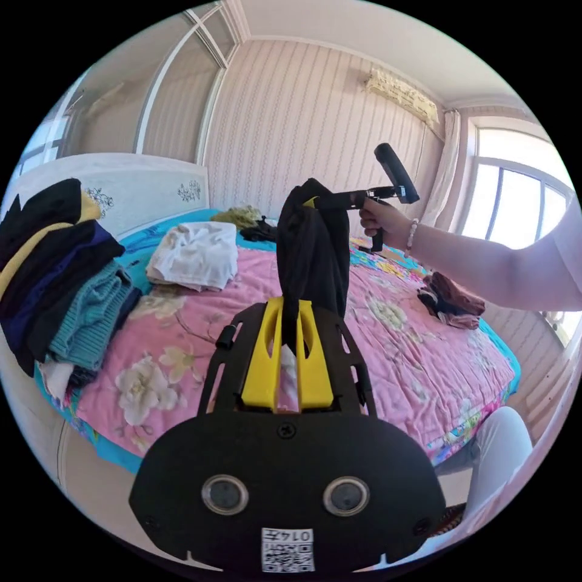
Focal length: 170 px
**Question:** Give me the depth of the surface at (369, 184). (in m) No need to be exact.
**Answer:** 1.7 m.

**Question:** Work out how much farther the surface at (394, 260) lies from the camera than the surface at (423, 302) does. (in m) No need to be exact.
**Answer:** 0.6 m.

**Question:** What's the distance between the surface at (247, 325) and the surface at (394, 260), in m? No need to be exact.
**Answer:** 1.6 m.

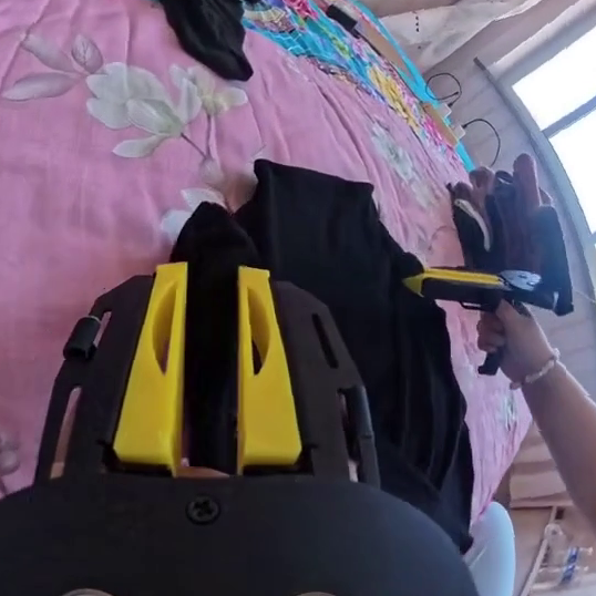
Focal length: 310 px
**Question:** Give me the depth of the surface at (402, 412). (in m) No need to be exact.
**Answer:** 0.3 m.

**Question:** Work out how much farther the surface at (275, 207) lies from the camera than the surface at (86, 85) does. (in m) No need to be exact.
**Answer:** 0.1 m.

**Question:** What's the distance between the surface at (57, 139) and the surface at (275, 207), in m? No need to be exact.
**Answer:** 0.2 m.

